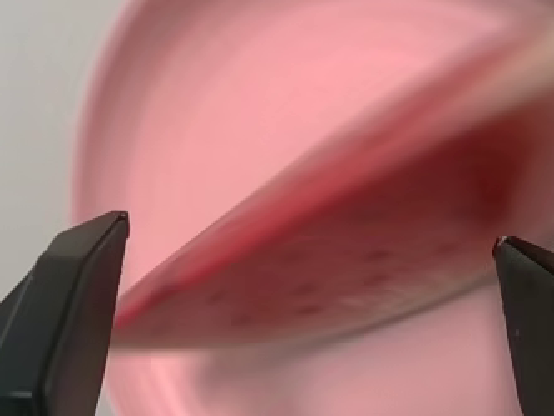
how far away is the point at [112, 9] from the camera in this shot
Answer in cm.
Answer: About 20.6 cm.
how far is the point at [242, 368] from the point at [227, 12] in real life
Answer in cm.
Answer: About 10.7 cm.
At what distance from the camera does the point at [87, 401] appear (cm)?
Answer: About 9.7 cm.
What's the z-distance of the point at [242, 368] from the camera (cm)?
Answer: About 20.6 cm.
Say the depth of the point at [445, 29]. Answer in cm.
Answer: About 15.7 cm.
Please estimate how far the point at [163, 406] lies from the point at [112, 9]. Answer in cm.
Answer: About 12.9 cm.
From the camera, how far is the point at [25, 247] (cm)?
Answer: About 25.1 cm.
